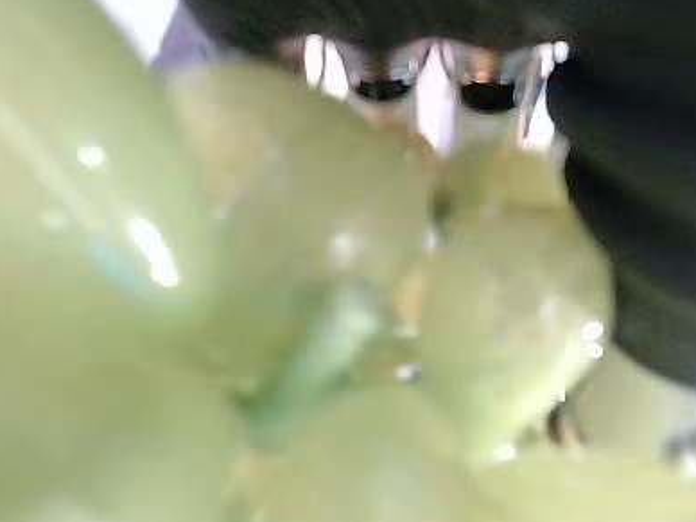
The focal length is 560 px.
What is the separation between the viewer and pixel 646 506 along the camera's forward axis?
10.7cm

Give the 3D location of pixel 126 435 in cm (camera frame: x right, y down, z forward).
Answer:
(-2.7, 2.2, 7.4)

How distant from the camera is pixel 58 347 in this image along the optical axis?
0.251 ft

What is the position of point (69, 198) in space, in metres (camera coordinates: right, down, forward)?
(-0.033, -0.007, 0.076)

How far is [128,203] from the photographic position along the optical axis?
7.8 centimetres

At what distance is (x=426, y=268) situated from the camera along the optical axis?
83 millimetres

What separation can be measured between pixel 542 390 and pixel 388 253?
0.097ft

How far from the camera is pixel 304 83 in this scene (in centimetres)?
8.7

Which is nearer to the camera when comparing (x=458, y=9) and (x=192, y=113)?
(x=458, y=9)

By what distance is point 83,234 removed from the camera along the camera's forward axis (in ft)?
0.25

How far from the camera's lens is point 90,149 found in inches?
3.03

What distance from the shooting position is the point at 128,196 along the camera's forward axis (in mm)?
78

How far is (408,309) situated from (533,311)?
1.9 cm

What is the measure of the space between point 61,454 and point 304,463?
0.098 ft

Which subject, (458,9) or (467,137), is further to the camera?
(467,137)

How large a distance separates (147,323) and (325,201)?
28 millimetres

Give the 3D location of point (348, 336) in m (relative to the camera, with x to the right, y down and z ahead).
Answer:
(0.000, 0.011, 0.082)

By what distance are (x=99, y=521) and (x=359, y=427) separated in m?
0.03

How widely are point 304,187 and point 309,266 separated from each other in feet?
0.04

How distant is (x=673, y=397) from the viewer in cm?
8.5
